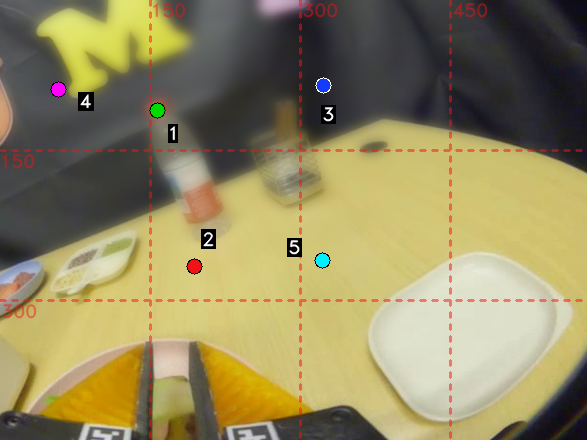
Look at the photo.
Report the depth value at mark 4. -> About 21.5 inches from the camera.
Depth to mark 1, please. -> The depth is 13.8 inches.
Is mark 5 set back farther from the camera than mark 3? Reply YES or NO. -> NO.
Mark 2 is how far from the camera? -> 14.9 inches.
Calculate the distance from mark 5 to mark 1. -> 11.6 inches or so.
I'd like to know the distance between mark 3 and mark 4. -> Straight line: 28.4 inches.
